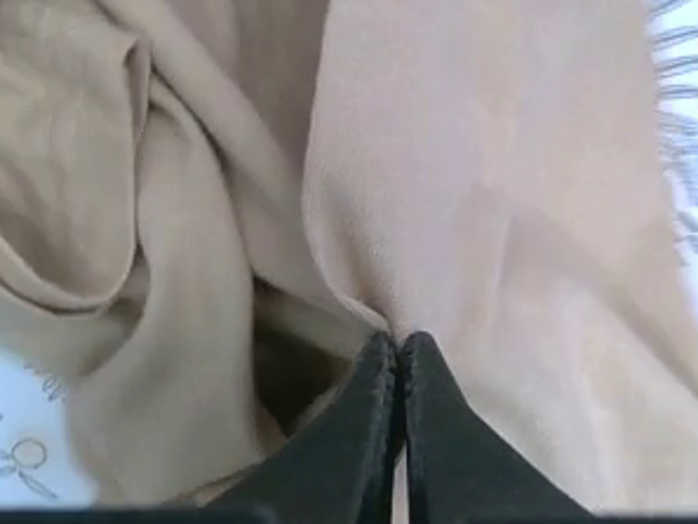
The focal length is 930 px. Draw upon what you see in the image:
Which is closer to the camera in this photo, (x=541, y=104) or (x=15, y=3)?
(x=15, y=3)

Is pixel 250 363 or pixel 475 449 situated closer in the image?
pixel 475 449

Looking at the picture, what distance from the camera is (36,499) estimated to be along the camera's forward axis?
0.246 metres

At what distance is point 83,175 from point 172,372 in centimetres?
4.4

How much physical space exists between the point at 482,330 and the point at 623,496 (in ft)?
0.208

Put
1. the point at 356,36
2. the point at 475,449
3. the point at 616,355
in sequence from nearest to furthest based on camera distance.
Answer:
the point at 475,449
the point at 356,36
the point at 616,355

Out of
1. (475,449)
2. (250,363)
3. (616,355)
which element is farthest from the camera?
(616,355)

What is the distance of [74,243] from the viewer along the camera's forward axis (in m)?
0.190

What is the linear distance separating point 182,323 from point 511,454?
10.9 cm

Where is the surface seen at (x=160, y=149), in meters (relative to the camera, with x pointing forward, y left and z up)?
(0.189, 0.038, 0.023)

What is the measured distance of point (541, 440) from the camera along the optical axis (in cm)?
21.1

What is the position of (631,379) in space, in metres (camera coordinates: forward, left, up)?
(0.224, -0.069, -0.029)

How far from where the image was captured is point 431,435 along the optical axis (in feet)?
0.327

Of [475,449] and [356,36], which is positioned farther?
[356,36]

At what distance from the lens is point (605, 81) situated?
215 mm

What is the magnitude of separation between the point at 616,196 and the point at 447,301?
0.062 m

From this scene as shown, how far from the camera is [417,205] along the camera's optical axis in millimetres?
177

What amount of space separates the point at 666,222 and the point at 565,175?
0.034m

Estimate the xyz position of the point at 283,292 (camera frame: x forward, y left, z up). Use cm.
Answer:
(20.5, 1.4, -0.7)

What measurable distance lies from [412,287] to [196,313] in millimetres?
47

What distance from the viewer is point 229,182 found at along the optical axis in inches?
7.66

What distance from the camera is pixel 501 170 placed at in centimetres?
19.9

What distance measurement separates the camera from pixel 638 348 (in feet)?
0.734
